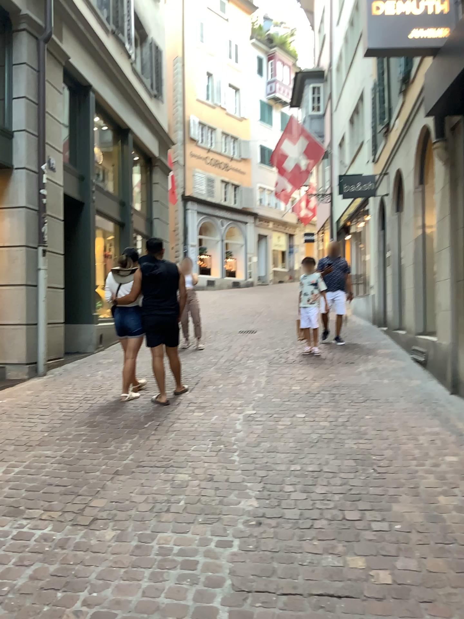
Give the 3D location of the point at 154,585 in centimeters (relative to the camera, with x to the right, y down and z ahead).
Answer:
(-32, 117, 213)

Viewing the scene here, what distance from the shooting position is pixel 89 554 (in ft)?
7.78

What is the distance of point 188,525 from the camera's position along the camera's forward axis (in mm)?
2613

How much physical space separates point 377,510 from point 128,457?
1704 millimetres

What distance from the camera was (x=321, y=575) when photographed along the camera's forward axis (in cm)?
218

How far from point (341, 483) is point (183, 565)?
117 cm

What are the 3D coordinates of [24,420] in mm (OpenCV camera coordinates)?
(-1767, 1008, 4398)

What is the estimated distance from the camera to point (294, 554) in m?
2.34

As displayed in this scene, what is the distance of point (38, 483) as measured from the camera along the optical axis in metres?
3.15

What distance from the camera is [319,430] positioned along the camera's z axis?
4039 mm

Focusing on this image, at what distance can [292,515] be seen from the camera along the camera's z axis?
269cm

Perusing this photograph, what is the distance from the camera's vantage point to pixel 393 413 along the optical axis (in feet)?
14.5

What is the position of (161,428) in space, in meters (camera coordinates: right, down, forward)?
(-0.56, 1.02, 4.21)

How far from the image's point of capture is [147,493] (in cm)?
298

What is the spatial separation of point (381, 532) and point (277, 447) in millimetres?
1259
